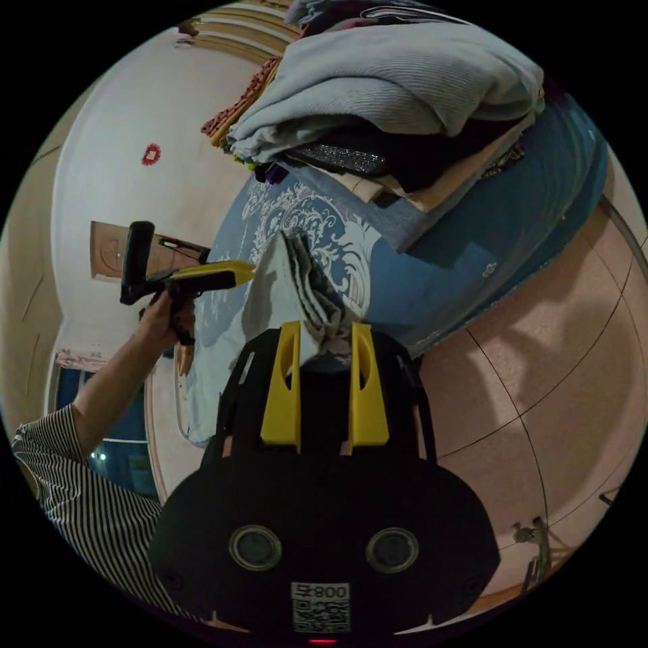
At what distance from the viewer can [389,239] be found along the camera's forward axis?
0.15 metres

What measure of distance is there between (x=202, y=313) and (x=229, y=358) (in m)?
0.68

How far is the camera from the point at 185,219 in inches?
79.22

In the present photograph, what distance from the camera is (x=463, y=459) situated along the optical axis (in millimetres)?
546

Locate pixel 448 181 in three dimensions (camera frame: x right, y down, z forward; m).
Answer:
(0.089, -0.109, 0.094)

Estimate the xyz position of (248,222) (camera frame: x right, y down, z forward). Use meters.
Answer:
(-0.304, -0.431, 0.638)

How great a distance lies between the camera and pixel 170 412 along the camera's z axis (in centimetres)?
267.9

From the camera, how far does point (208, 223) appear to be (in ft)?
7.39

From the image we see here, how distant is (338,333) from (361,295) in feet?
0.21

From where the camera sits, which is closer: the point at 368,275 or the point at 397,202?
the point at 397,202

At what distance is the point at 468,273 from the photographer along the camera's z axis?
19.2cm

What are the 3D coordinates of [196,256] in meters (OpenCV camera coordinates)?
(-2.102, -1.242, 2.536)

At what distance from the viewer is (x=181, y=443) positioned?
250.7 centimetres

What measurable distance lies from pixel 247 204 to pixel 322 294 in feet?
2.50

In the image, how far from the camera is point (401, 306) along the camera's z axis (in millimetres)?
235

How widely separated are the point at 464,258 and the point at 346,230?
6.87 inches

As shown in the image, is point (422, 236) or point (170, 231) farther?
point (170, 231)

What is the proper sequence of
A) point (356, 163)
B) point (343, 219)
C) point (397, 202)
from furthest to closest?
1. point (343, 219)
2. point (397, 202)
3. point (356, 163)

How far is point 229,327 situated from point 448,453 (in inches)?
38.61

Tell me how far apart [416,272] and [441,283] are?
0.04m

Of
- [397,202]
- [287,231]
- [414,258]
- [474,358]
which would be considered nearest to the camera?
[397,202]

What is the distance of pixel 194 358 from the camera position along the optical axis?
1112mm

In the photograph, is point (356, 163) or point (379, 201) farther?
point (379, 201)
